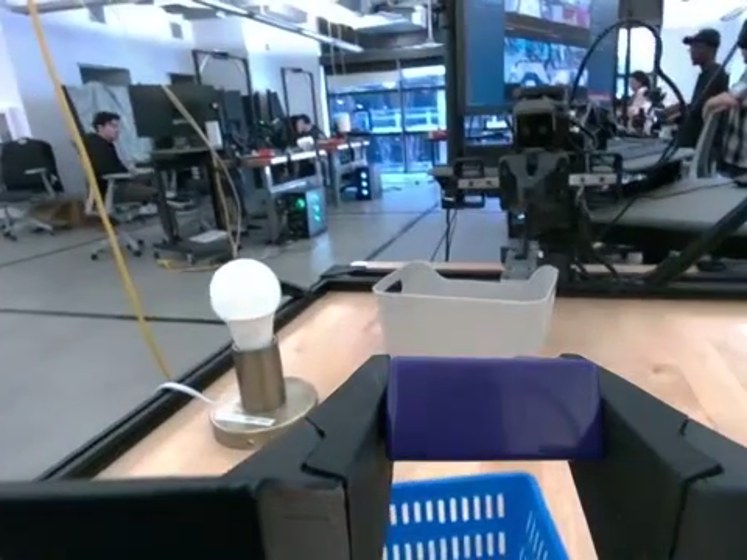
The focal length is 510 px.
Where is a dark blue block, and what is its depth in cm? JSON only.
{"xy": [480, 409], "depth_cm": 9.0}
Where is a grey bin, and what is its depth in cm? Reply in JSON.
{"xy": [445, 318], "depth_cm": 53.7}
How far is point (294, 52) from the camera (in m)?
5.474
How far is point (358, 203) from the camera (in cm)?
560.6
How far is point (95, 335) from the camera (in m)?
2.843
